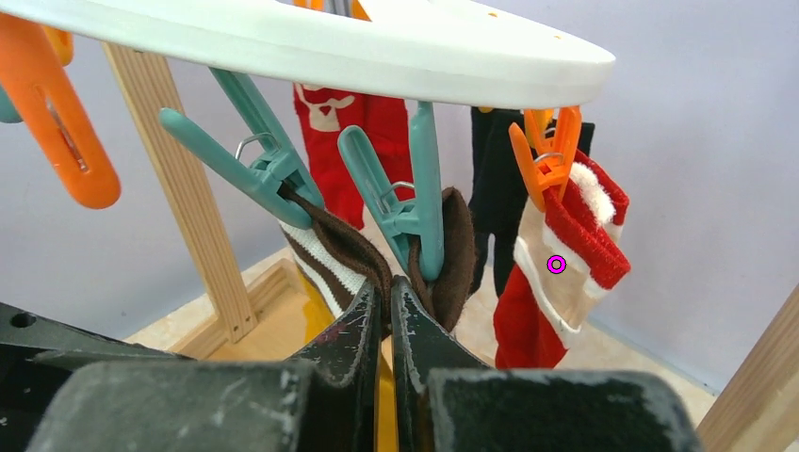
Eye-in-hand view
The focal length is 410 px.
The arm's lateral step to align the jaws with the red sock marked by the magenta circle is 85 millimetres right.
